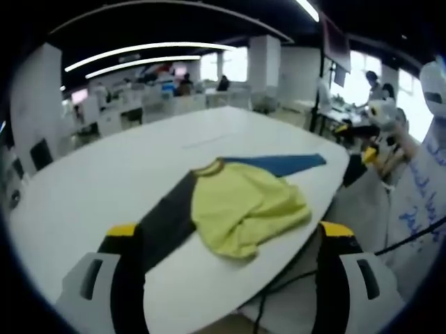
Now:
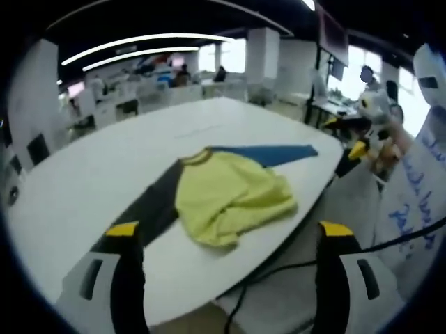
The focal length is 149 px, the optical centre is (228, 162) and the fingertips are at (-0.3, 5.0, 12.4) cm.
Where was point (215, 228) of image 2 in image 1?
[236, 239]
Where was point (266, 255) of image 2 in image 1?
[284, 264]
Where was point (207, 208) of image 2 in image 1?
[224, 219]
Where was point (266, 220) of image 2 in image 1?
[283, 230]
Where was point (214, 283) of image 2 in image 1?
[235, 294]
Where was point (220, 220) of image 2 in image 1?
[239, 231]
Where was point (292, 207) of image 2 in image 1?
[306, 216]
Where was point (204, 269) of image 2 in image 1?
[226, 280]
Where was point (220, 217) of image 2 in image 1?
[238, 228]
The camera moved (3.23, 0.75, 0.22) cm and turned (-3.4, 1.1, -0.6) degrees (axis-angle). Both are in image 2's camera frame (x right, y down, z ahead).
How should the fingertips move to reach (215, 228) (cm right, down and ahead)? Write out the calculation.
In image 1: (236, 239)
Lens distortion: too large to triangulate
Depth by eye ≈ 27.4 cm
Right of the camera ≈ -2.6 cm
Down from the camera ≈ 13.1 cm
From the fingertips = (right, down, depth) - fingertips = (-2.6, 13.1, 27.4) - (-0.3, 5.0, 12.4) = (-2.3, 8.1, 15.0) cm
Would closing now pinch that exact spot? no
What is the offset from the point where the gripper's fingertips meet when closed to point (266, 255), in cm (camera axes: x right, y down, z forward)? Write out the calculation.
In image 1: (284, 264)
Lens distortion: too large to triangulate
Depth by eye ≈ 24.4 cm
Right of the camera ≈ 7.4 cm
Down from the camera ≈ 18.3 cm
From the fingertips = (right, down, depth) - fingertips = (7.4, 18.3, 24.4) - (-0.3, 5.0, 12.4) = (7.7, 13.3, 12.0) cm
Would closing now pinch that exact spot? no
